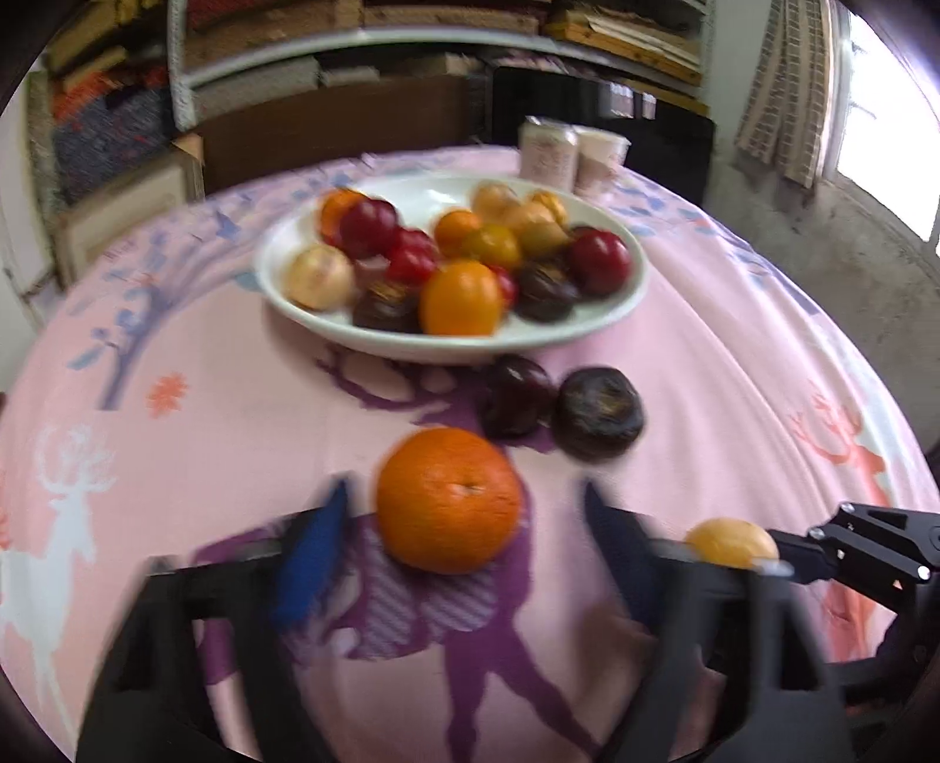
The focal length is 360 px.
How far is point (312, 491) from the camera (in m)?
0.133
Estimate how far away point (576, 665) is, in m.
0.092
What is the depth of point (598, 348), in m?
0.196
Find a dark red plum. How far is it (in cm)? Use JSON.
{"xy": [517, 397], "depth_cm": 14.1}
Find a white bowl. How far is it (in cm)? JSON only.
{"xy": [617, 311], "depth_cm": 15.7}
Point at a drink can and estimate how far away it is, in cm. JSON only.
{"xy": [547, 153], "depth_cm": 31.9}
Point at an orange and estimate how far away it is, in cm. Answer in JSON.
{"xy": [450, 499], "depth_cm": 9.8}
